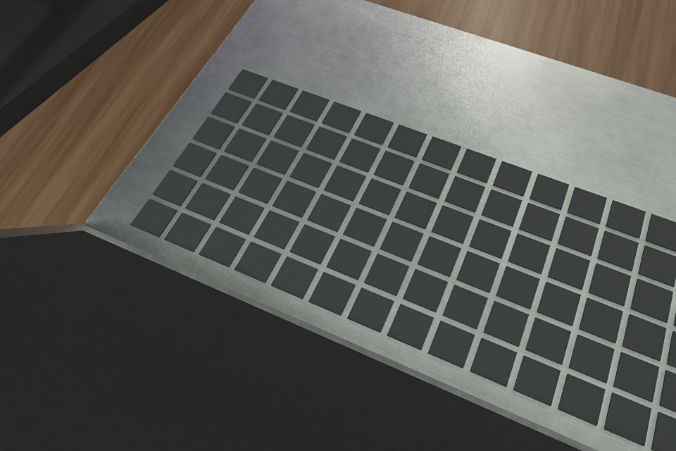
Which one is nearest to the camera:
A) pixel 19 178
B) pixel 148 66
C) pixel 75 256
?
pixel 75 256

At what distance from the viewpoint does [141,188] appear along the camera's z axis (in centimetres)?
29.5

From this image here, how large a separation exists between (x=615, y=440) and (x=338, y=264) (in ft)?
0.446

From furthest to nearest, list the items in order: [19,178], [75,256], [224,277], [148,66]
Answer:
[148,66]
[19,178]
[224,277]
[75,256]

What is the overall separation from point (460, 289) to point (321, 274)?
64 mm

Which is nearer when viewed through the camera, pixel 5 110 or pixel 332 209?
pixel 332 209

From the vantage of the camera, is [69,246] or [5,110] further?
[5,110]

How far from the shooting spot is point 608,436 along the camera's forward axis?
0.782 feet

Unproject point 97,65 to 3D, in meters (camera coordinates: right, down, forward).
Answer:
(-0.143, -0.095, 0.352)

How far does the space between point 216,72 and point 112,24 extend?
75 millimetres

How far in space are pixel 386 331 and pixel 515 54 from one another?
186mm

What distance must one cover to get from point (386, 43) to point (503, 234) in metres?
0.137

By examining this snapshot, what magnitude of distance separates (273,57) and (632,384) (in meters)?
0.247

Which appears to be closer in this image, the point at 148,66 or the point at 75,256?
the point at 75,256

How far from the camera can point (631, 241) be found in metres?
0.281

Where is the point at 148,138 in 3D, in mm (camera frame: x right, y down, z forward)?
(-100, -46, 313)

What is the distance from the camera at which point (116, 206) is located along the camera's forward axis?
290 millimetres

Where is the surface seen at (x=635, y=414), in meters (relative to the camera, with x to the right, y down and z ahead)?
(0.122, 0.077, 0.242)

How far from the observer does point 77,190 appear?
30.8 cm

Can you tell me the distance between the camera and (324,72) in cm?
33.4

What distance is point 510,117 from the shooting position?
319 mm

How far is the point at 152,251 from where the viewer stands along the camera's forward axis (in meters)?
0.277

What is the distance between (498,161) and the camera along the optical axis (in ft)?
1.000
